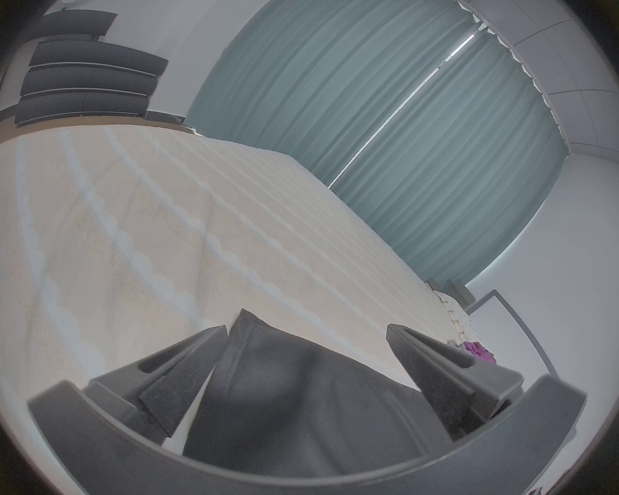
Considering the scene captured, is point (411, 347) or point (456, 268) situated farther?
point (456, 268)

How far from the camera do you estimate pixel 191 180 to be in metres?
0.22

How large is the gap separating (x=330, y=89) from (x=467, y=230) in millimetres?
1688

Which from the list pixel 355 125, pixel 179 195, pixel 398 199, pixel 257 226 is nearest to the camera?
pixel 179 195

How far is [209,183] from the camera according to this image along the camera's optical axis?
0.24 meters

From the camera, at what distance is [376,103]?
3.381ft

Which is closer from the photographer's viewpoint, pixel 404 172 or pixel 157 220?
pixel 157 220

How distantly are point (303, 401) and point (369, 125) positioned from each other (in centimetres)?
151.7

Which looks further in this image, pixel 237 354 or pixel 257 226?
pixel 257 226

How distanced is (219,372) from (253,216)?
0.724 feet

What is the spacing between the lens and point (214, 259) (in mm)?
162

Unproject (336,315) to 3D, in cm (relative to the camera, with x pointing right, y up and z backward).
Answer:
(3.6, -9.4, -22.9)

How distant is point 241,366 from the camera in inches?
4.06

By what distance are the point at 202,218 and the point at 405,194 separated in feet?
4.78

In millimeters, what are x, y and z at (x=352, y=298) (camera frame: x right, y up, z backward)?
(75, -89, -293)

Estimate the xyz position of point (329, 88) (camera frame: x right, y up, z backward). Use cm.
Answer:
(16.0, 123.5, -105.2)

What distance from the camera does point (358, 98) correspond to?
41.01 inches

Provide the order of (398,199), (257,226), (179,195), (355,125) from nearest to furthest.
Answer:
1. (179,195)
2. (257,226)
3. (355,125)
4. (398,199)

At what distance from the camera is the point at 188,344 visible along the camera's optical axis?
0.06 metres

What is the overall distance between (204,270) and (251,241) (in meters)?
0.08

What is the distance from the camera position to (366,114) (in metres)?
1.08

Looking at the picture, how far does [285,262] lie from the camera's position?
0.24 meters

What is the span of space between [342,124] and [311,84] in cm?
43.8
